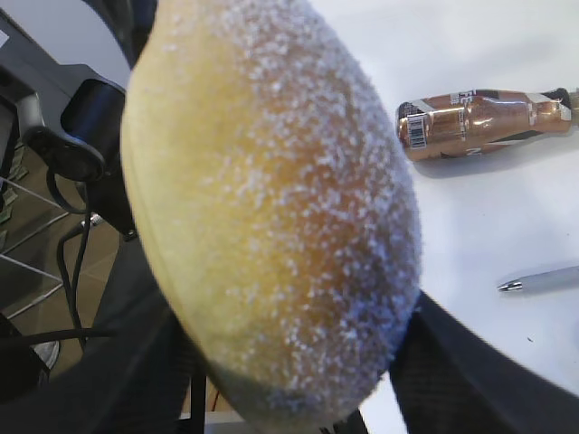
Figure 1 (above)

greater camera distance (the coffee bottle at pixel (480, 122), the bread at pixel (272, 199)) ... coffee bottle
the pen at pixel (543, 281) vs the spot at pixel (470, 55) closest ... pen at pixel (543, 281)
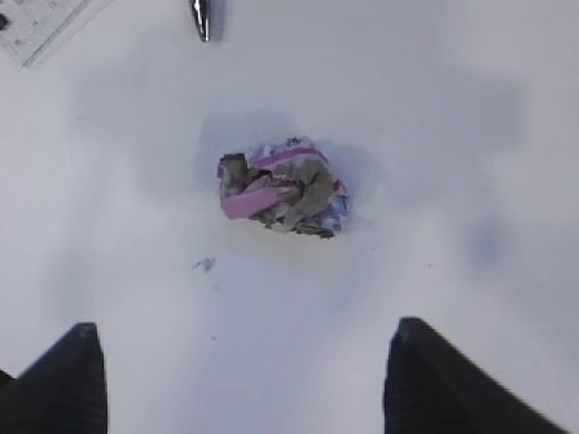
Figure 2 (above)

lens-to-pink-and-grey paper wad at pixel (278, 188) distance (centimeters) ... 21.2
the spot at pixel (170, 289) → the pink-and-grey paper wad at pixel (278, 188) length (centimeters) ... 6.2
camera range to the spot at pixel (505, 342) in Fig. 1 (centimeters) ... 31.5
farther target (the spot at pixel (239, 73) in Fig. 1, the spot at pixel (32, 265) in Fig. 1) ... spot at pixel (32, 265) in Fig. 1
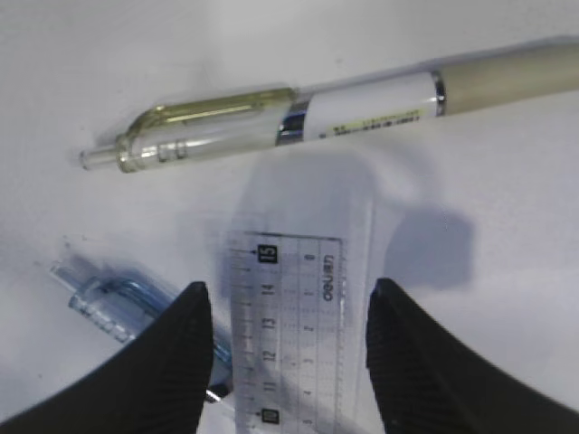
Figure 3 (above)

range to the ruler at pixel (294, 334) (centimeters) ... 11.9
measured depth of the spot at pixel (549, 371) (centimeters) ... 13.0
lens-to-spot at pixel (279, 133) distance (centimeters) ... 11.2
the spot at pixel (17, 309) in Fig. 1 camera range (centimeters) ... 193.0
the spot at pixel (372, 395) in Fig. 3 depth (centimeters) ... 13.6
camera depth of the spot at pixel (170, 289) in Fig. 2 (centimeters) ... 23.9
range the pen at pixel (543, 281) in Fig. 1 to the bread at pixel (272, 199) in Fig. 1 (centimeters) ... 30.9
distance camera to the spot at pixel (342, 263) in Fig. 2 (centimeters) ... 23.4
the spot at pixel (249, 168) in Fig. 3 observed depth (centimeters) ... 12.3
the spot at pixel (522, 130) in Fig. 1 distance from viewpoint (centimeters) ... 37.6
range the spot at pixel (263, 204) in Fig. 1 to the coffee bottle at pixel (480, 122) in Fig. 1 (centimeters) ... 35.2
